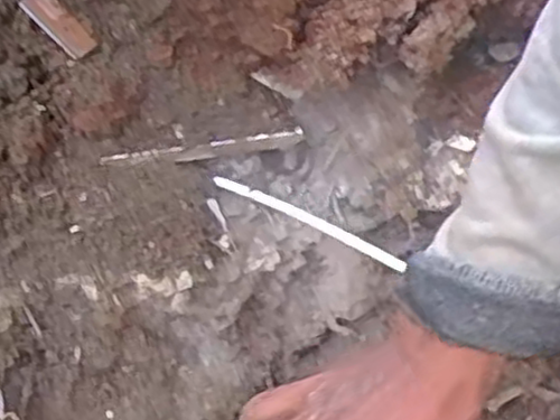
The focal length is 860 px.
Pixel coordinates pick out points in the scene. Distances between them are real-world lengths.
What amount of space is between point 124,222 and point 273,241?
0.300 ft

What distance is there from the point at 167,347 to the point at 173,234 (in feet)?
0.241

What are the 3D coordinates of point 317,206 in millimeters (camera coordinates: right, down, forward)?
(22, -2, 498)

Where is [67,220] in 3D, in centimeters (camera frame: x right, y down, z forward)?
(-10.5, 0.5, 42.7)

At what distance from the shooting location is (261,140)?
0.453m

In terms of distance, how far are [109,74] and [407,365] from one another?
200mm

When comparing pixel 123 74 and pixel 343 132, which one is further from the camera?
pixel 343 132

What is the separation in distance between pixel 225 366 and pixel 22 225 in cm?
14.5

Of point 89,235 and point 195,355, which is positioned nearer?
point 89,235

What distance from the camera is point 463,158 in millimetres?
482

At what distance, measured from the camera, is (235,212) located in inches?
18.29

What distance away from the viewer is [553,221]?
34.2cm

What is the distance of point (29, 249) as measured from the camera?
1.405ft

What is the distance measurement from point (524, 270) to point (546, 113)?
67 mm

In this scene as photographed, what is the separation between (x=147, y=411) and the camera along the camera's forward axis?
0.469m

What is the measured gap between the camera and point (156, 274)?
0.434 m

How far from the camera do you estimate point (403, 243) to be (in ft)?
1.667

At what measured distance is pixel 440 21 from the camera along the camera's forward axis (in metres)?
0.431

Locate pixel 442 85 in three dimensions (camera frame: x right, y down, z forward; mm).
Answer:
(90, -69, 472)

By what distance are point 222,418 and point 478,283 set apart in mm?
195

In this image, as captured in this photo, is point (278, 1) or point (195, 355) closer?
point (278, 1)
